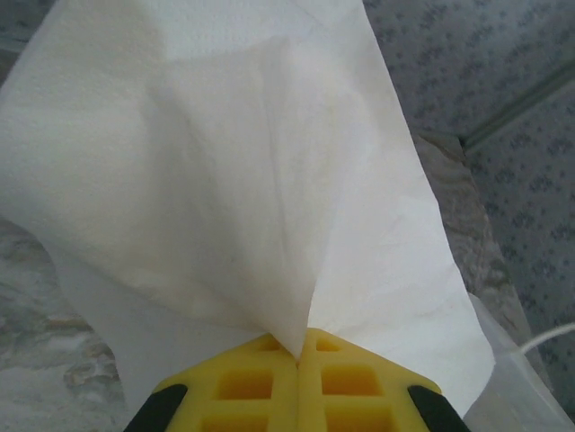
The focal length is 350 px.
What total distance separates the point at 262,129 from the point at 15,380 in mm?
416

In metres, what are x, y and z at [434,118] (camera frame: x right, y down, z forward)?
(0.341, -0.235, 0.840)

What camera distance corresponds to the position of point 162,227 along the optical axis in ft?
0.31

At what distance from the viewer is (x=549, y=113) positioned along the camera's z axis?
30.37 inches

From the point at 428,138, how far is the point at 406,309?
31.80 inches

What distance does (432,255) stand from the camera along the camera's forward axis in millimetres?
124

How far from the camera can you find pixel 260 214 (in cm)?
8.4

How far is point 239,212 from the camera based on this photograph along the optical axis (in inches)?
3.30

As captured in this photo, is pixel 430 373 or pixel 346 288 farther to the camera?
pixel 430 373

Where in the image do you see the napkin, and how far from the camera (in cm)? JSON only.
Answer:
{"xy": [252, 162], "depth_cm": 8.6}

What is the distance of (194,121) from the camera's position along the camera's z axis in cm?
8.6

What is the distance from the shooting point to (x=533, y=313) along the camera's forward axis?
78.1cm

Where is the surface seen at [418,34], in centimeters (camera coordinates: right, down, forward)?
(21.9, -31.5, 60.6)

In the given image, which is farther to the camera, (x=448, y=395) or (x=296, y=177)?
(x=448, y=395)

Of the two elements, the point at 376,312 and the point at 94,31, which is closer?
the point at 94,31

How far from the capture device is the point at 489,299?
69.5 centimetres

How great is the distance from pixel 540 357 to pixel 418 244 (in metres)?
0.79

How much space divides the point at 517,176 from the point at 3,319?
38.49 inches
